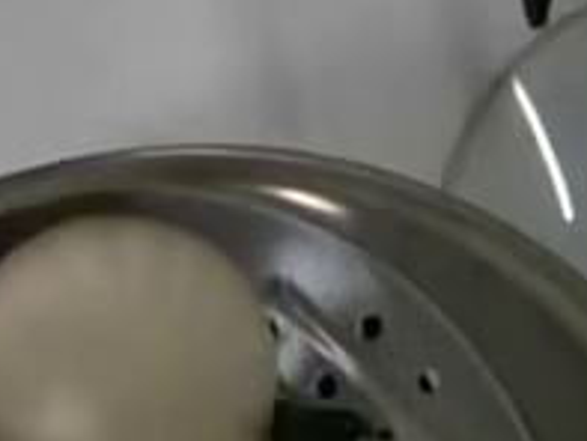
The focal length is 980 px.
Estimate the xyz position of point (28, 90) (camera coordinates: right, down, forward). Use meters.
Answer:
(-0.113, -0.056, 0.405)

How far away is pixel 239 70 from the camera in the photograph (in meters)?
0.444

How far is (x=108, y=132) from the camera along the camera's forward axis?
0.419 metres

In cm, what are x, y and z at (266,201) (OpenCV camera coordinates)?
(-0.8, -0.5, 26.6)

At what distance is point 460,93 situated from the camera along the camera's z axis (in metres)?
0.488

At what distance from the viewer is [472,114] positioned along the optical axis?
1.608 ft

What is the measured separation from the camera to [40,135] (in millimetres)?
407

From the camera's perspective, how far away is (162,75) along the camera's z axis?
42.9 cm

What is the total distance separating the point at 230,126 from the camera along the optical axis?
0.442 meters

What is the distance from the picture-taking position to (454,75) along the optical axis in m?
0.488

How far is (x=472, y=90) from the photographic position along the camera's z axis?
1.612ft
